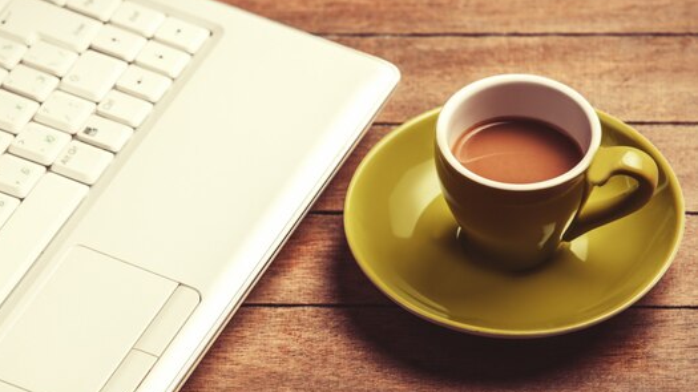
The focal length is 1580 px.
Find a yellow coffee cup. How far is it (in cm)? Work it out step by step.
Pixel: (541, 202)
Endpoints: (435, 144), (645, 202)
Apparent size = sqrt((645 - 435)^2 + (202 - 144)^2) = 218 px
Physical size: about 9.2 cm
Distance from the camera = focal length * physical size / apparent size = 1580 * 9.2 / 218 = 66.7 cm
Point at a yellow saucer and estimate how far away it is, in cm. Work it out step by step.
Pixel: (485, 293)
Endpoints: (345, 226), (666, 269)
Apparent size = sqrt((666 - 345)^2 + (269 - 226)^2) = 324 px
Physical size: about 14.2 cm
Distance from the camera = focal length * physical size / apparent size = 1580 * 14.2 / 324 = 69.2 cm
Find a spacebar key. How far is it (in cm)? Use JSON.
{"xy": [3, 263], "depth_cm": 67.1}
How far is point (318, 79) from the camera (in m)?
0.723
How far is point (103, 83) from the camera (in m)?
0.709
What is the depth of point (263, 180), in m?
0.695
